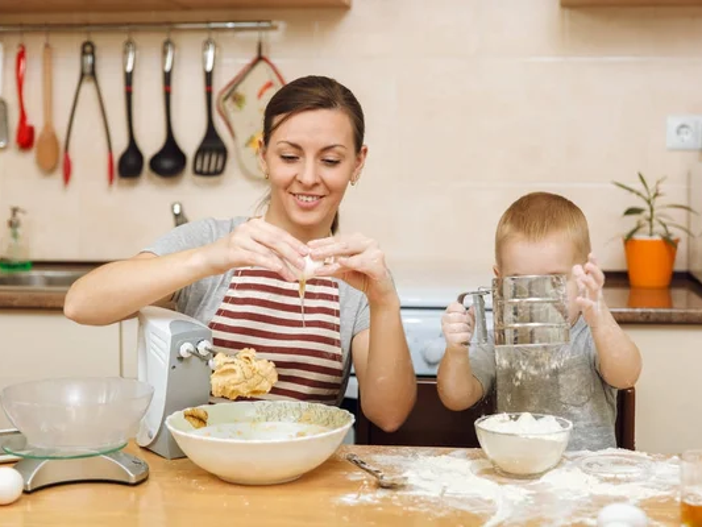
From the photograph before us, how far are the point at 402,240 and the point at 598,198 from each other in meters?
0.56

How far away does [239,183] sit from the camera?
9.55 feet

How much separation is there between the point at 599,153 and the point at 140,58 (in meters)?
1.35

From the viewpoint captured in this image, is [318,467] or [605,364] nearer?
[318,467]

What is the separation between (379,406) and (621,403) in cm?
75

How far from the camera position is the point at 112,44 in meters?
2.93

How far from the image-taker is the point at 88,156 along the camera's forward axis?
9.70ft

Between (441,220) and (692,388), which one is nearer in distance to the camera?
(692,388)

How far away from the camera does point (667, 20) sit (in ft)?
8.94

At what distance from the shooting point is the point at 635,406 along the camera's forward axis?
7.33 feet

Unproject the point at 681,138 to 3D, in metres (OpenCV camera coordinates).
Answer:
(0.91, -0.34, 2.74)

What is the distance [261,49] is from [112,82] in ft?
1.49

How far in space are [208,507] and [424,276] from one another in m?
1.48

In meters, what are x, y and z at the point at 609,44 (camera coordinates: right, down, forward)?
(0.71, -0.60, 2.75)

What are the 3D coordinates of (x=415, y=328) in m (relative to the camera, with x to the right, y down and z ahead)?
(0.15, 0.15, 2.28)

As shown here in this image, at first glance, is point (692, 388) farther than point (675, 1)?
No

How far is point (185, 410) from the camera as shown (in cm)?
142

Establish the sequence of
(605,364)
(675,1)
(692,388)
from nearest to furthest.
(605,364), (692,388), (675,1)

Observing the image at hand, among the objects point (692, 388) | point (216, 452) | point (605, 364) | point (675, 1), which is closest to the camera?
point (216, 452)

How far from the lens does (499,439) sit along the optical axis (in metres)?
1.29

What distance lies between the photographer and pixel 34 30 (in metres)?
2.95

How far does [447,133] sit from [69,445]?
69.9 inches

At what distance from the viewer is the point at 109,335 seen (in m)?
2.40
